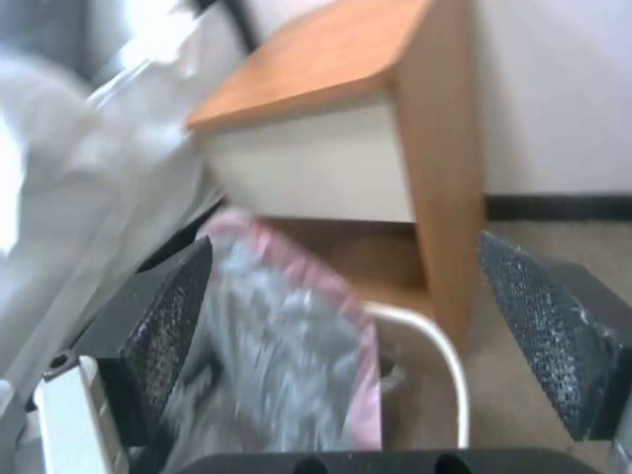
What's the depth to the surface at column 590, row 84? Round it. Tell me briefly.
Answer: The depth of the surface at column 590, row 84 is 54 cm.
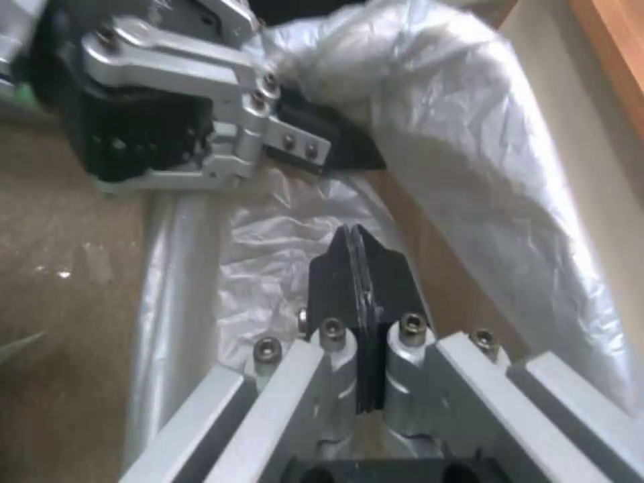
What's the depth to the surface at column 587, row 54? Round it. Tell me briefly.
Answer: The depth of the surface at column 587, row 54 is 27 cm.
